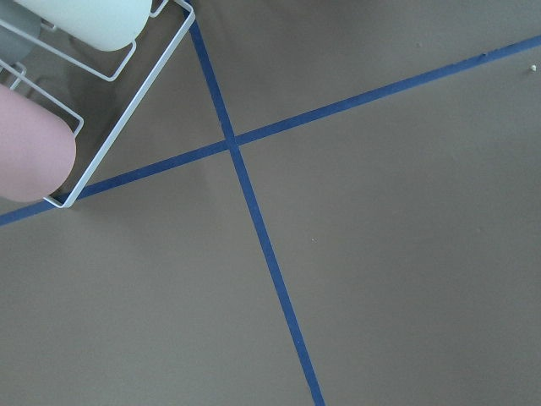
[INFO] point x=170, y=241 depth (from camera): 38.4 cm.
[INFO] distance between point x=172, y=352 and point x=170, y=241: 10.8 cm.
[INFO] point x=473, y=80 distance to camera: 39.0 cm.
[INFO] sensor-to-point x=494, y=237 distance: 39.1 cm.
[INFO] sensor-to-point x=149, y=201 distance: 38.3 cm.
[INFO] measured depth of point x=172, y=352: 38.4 cm.
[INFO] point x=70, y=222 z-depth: 38.1 cm.
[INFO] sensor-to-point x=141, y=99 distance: 38.2 cm.
